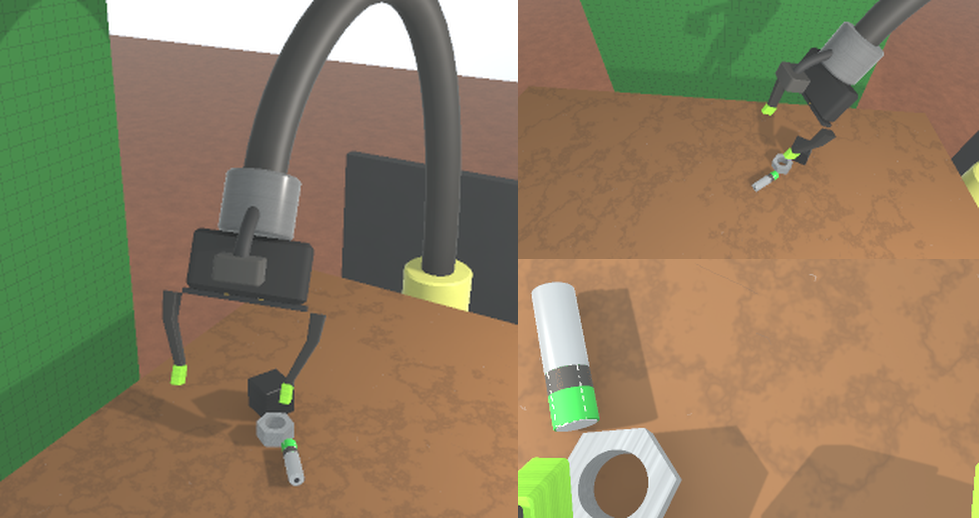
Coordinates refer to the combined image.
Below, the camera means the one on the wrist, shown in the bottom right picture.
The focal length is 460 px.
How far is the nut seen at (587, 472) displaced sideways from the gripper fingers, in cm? left by 5.7 cm
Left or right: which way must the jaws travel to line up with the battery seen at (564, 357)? left
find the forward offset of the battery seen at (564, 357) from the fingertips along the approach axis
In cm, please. roughly 4.3 cm
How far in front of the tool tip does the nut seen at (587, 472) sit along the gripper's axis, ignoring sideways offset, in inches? roughly 1.1 in
